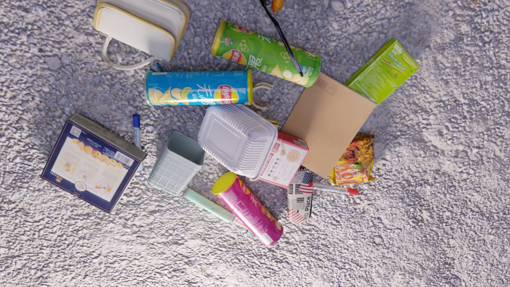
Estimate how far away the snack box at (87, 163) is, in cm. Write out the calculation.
Opposite edges: (55, 142), (130, 182)
Real span ≈ 19.3 cm
Apparent span = √((130 − 55)² + (182 − 142)²) = 85 px
Focal length ≈ 370 px
Distance = focal length × real span / apparent span = 370 × 19.3 / 85 = 84.0 cm
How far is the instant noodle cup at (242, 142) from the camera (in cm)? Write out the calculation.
Opposite edges: (202, 121), (268, 153)
Real span ≈ 15.4 cm
Apparent span = √((268 − 202)² + (153 − 121)²) = 73 px
Distance = focal length × real span / apparent span = 370 × 15.4 / 73 = 78.1 cm
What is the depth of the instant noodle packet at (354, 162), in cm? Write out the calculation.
Opposite edges: (357, 134), (357, 183)
Real span ≈ 11.8 cm
Apparent span = 183 − 134 = 49 px
Distance = focal length × real span / apparent span = 370 × 11.8 / 49 = 89.1 cm
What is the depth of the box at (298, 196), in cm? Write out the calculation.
Opposite edges: (301, 165), (300, 222)
Real span ≈ 14.3 cm
Apparent span = √((301 − 300)² + (222 − 165)²) = 57 px
Distance = focal length × real span / apparent span = 370 × 14.3 / 57 = 92.8 cm
